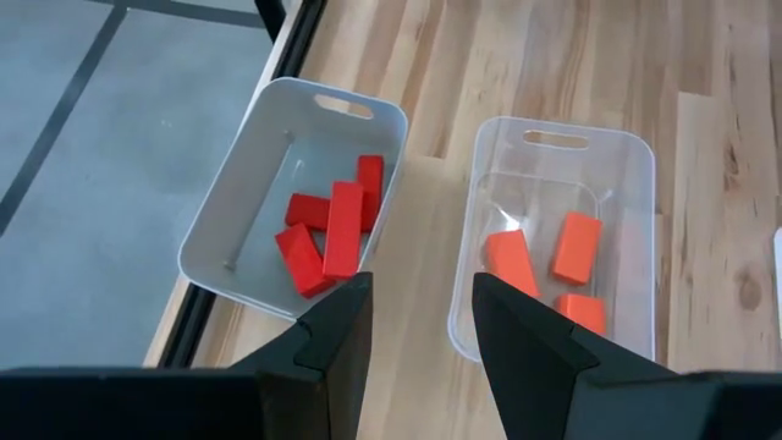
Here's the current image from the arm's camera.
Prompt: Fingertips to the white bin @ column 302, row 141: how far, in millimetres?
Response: My estimate: 341 mm.

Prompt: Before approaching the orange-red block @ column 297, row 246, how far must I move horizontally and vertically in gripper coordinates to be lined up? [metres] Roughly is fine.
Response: You'd move 0.10 m to the left and 0.08 m down.

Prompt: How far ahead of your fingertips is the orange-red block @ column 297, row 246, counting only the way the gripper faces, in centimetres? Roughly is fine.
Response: Close to 23 cm.

